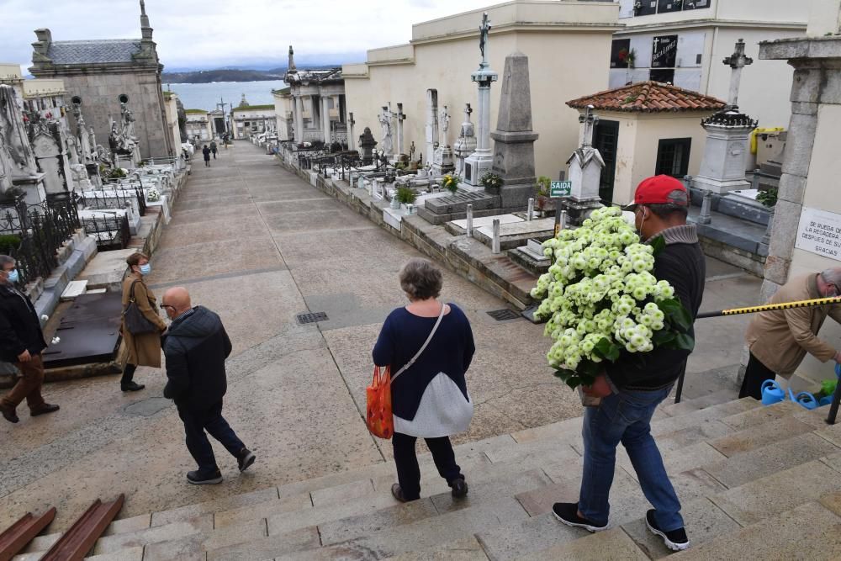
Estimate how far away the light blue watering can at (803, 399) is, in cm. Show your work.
Opposite edges: (789, 397), (817, 402)
True span: about 24.6 cm
Span in the image = sqrt((817 - 789)^2 + (402 - 397)^2) = 28 px
Focal length: about 560 px
Distance = focal length * true span / span in the image = 560 * 24.6 / 28 = 492.0 cm
